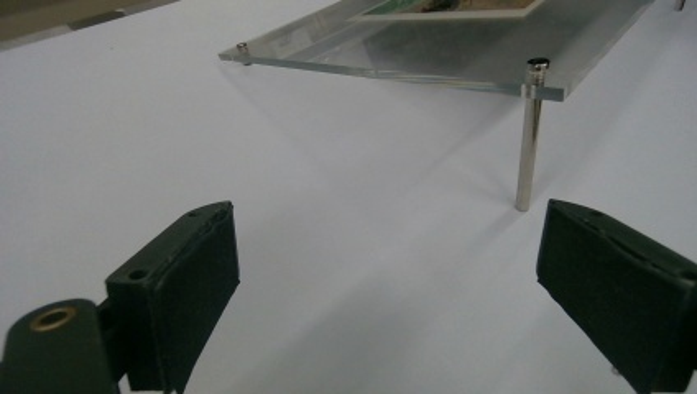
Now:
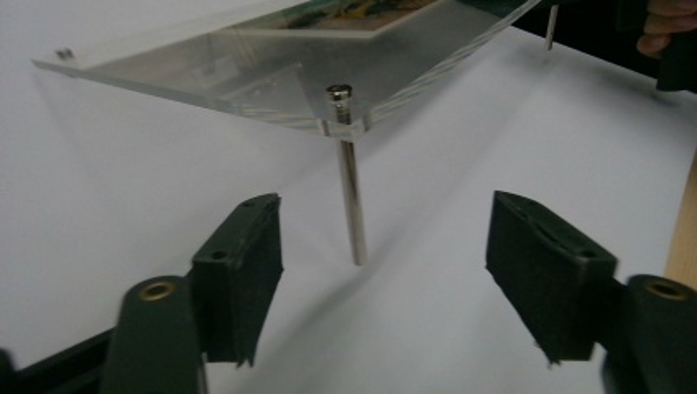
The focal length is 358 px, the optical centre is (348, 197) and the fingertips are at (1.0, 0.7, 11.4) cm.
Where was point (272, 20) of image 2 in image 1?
[408, 4]
